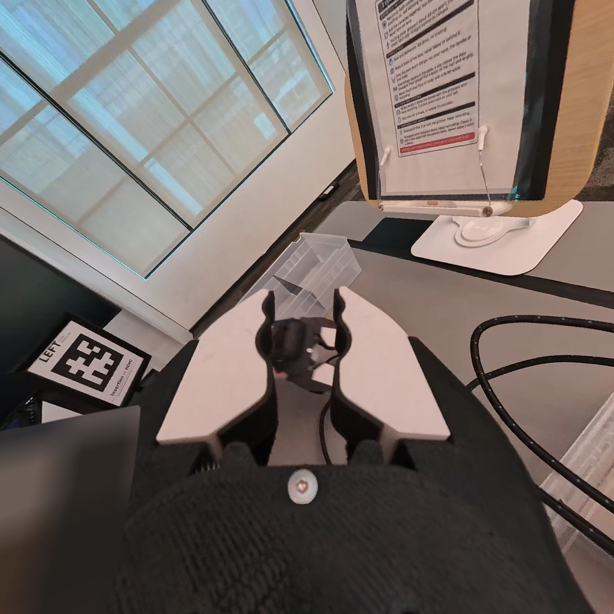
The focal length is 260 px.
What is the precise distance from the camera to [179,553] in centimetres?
4.2

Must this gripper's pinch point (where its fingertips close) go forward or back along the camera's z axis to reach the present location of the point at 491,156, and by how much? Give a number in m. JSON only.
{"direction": "forward", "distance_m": 0.156}

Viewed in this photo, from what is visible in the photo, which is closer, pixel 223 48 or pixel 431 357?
pixel 431 357

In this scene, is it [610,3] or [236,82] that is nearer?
[610,3]

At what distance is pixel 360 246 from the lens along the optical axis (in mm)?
697

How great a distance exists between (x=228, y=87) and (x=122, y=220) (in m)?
1.666

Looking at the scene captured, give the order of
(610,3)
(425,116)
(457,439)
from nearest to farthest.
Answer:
(457,439) < (610,3) < (425,116)

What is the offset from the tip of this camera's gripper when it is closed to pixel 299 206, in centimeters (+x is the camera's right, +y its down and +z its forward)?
(-9.5, -123.0, 301.4)

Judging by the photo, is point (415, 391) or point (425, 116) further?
point (425, 116)

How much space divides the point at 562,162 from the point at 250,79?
3281 millimetres

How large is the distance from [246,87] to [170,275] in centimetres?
205.8

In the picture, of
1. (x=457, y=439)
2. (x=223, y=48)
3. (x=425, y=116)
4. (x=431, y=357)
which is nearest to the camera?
(x=457, y=439)

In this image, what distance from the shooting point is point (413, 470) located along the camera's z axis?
53 mm

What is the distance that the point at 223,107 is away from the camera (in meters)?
2.559

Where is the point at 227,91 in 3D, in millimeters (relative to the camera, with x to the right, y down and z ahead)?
(-779, -2117, 2535)

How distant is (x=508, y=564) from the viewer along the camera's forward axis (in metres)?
0.041

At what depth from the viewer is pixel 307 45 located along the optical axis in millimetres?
2716

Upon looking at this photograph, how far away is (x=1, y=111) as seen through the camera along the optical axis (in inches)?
76.39

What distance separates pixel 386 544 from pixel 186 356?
0.073 metres

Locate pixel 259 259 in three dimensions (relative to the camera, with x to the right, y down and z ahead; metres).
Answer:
(-0.596, -0.592, 3.212)

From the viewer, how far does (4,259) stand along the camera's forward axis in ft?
3.581

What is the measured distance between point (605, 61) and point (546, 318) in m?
0.210

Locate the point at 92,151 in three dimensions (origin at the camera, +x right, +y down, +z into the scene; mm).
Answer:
(-1854, -1347, 2230)

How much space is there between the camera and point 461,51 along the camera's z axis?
276 millimetres

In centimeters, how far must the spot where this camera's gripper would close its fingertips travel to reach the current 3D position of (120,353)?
105.2

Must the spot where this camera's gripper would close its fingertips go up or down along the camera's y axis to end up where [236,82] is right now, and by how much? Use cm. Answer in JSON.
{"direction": "up", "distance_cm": 221.4}

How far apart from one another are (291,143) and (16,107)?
89.17 inches
